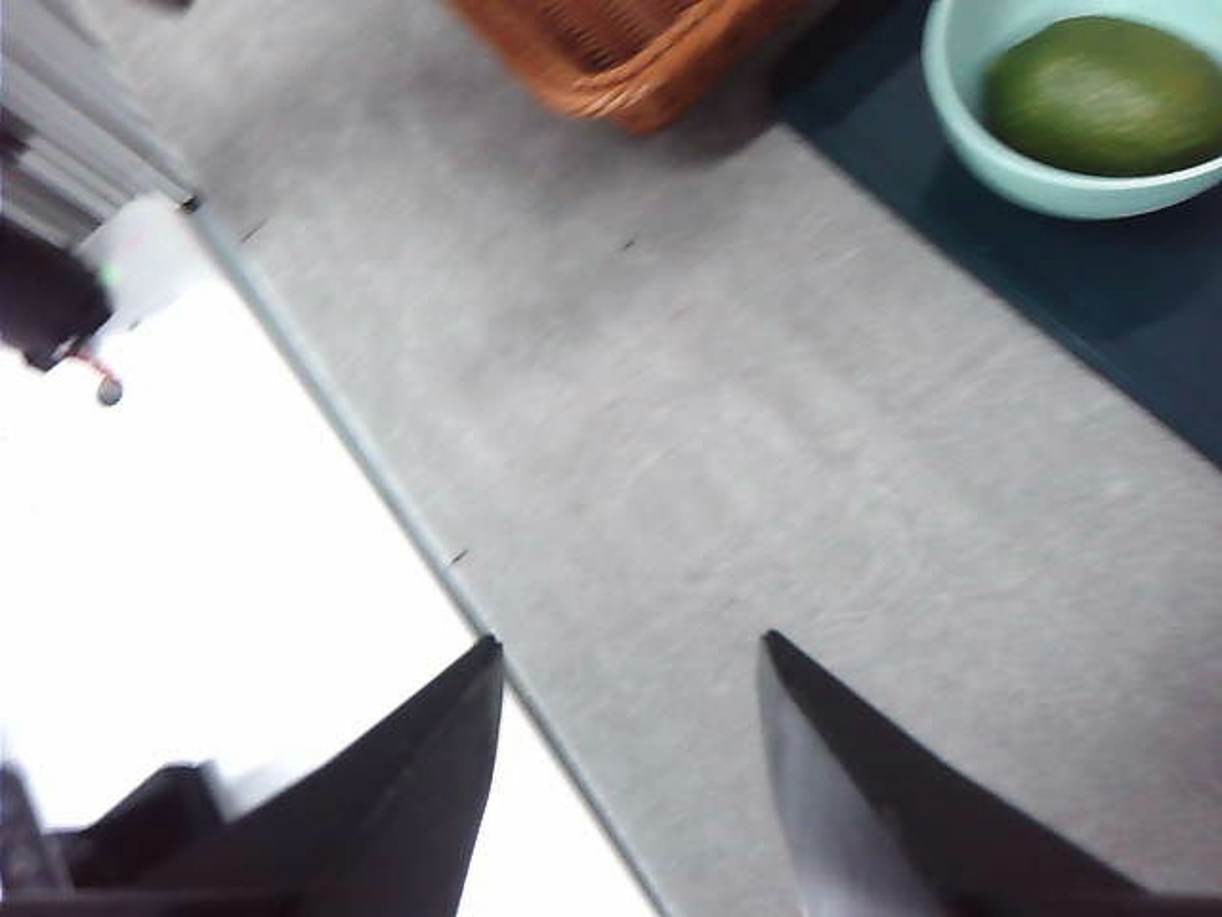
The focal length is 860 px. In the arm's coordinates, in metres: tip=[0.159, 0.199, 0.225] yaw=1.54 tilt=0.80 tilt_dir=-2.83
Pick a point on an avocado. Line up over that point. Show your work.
Avocado: pixel (1098, 92)
Spot straight below the gripper: (811, 740)
Gap right in the picture ≈ 0.115 m
Gap up in the picture ≈ 0.201 m
Picture right, in the arm's axes = (cos(yaw), sin(yaw)) = (cos(1.54), sin(1.54)) = (0.031, 1.000)
Picture up, in the arm's axes = (-sin(yaw), cos(yaw)) = (-1.000, 0.031)
Move = gap right × picture right + gap up × picture up = 0.115 × (0.031, 1.000) + 0.201 × (-1.000, 0.031) = (-0.197, 0.121) m
Target = tip + move = (0.159, 0.199) + (-0.197, 0.121) = (-0.038, 0.320) m
Distance to move = √((-0.197)² + 0.121²) = 0.231 m
Lined up already (within 0.02 m)? 0.231 ≥ 0.02, so no
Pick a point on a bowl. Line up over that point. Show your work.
Bowl: pixel (993, 144)
Spot straight below the gripper: (811, 740)
Gap right in the picture ≈ 0.080 m
Gap up in the picture ≈ 0.189 m
Picture right, in the arm's axes = (cos(yaw), sin(yaw)) = (cos(1.54), sin(1.54)) = (0.031, 1.000)
Picture up, in the arm's axes = (-sin(yaw), cos(yaw)) = (-1.000, 0.031)
Move = gap right × picture right + gap up × picture up = 0.080 × (0.031, 1.000) + 0.189 × (-1.000, 0.031) = (-0.187, 0.086) m
Target = tip + move = (0.159, 0.199) + (-0.187, 0.086) = (-0.028, 0.285) m
Distance to move = √((-0.187)² + 0.086²) = 0.206 m
Lined up already (within 0.02 m)? 0.206 ≥ 0.02, so no
